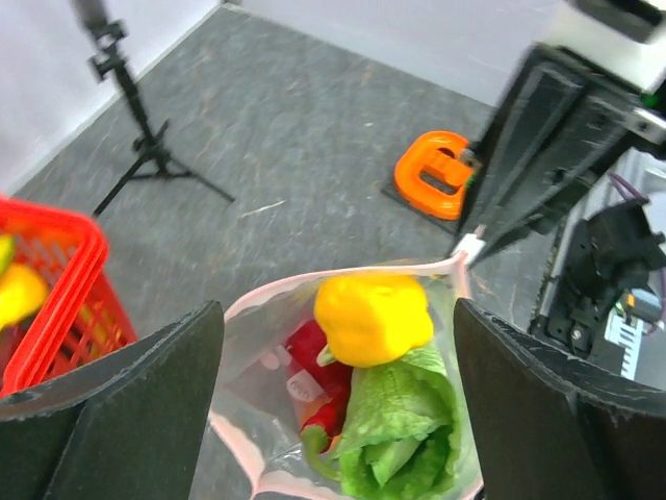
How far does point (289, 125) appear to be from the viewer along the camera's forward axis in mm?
714

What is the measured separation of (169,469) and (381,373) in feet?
0.693

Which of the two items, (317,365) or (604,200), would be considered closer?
(317,365)

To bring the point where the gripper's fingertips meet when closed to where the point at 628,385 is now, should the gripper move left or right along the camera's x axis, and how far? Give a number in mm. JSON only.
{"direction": "right", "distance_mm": 51}

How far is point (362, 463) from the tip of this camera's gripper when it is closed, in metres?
0.155

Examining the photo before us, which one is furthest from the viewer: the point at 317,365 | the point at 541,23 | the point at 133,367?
the point at 541,23

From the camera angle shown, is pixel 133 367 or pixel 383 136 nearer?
pixel 133 367

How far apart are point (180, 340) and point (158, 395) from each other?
0.016 m

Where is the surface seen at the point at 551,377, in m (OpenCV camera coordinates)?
(0.040, 0.023, 0.081)

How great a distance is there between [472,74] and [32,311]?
0.722m

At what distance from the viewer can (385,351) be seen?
28.9cm

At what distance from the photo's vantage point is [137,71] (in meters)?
0.756

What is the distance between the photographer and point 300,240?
614 millimetres

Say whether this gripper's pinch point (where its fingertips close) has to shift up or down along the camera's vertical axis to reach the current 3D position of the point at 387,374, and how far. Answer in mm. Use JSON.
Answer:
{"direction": "down", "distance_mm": 62}

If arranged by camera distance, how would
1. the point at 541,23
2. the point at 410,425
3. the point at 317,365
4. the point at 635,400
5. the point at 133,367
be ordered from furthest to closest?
the point at 541,23 > the point at 317,365 > the point at 410,425 > the point at 133,367 > the point at 635,400

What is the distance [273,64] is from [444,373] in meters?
0.666

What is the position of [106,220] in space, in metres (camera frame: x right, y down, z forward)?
(-0.307, -0.040, 0.614)

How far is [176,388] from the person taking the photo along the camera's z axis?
0.106m

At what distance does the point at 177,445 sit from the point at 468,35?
78.0 centimetres

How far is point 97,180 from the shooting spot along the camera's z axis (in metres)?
0.646

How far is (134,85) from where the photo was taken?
510mm

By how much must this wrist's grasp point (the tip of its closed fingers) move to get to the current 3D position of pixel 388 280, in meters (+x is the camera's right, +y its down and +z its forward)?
(0.036, 0.002, 0.153)

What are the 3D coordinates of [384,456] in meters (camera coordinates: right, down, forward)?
(0.030, 0.121, 0.261)

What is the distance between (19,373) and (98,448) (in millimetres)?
263

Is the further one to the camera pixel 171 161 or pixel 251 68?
pixel 251 68

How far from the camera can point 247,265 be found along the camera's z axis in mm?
592

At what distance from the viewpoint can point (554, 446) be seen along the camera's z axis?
0.252ft
